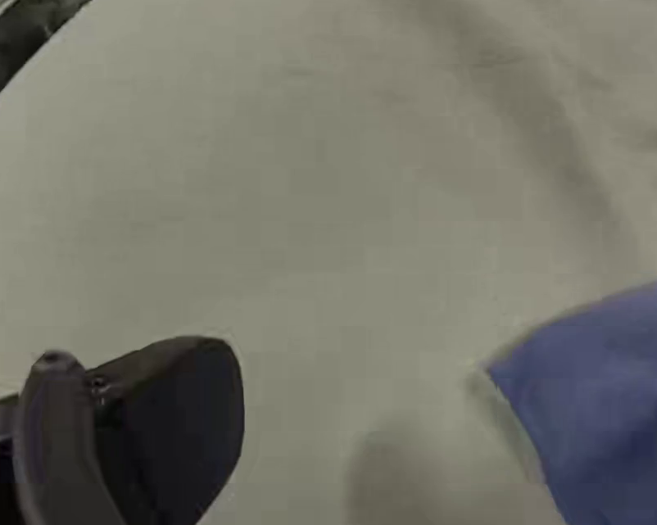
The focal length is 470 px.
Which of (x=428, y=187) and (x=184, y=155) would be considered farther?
(x=184, y=155)

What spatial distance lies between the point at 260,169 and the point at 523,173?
12.5 centimetres

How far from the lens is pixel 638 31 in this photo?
0.18 m

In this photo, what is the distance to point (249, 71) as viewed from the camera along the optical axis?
0.28m

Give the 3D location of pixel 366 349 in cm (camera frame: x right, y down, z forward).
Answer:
(1.2, 3.0, 16.4)

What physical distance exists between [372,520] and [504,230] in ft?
0.36

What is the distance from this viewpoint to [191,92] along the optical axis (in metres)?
0.29

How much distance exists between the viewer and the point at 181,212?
9.26 inches

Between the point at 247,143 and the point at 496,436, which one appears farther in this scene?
the point at 247,143

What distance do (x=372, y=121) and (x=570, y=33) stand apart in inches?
4.49

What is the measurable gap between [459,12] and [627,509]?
0.830 ft

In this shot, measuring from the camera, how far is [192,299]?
0.21 m

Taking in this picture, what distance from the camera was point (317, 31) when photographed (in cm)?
27.2

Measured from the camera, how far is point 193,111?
0.904 ft

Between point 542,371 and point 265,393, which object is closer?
point 542,371

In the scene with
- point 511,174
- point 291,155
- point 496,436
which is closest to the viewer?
point 496,436

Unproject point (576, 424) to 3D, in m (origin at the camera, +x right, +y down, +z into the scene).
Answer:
(0.067, 0.052, 0.122)

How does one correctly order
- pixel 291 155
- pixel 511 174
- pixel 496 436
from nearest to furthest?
pixel 496 436
pixel 511 174
pixel 291 155

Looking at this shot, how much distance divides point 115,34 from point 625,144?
17.74 inches

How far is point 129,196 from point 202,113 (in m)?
0.07

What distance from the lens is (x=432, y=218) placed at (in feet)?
0.58

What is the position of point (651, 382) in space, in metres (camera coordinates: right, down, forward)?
(0.090, 0.043, 0.115)

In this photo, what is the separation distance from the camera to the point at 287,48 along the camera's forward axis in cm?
27.3
